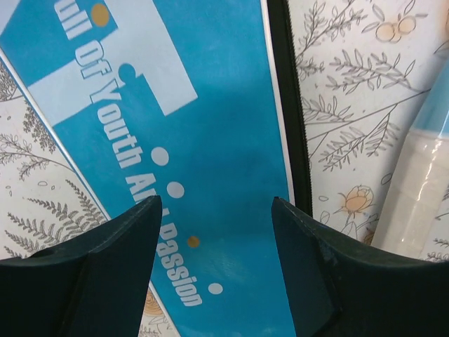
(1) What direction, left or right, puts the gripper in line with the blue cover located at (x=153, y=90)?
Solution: Left, judging by the image.
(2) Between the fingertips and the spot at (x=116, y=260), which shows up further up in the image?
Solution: In the image, the fingertips appear further up.
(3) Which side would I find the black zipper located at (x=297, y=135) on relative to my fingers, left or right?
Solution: Right.
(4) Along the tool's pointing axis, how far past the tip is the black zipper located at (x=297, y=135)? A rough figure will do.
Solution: That'd be 3 cm.
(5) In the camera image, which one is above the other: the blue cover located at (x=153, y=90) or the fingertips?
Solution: In the camera image, the blue cover located at (x=153, y=90) is above the fingertips.
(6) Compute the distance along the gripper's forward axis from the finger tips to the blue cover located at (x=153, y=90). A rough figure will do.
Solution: The blue cover located at (x=153, y=90): 6 cm.
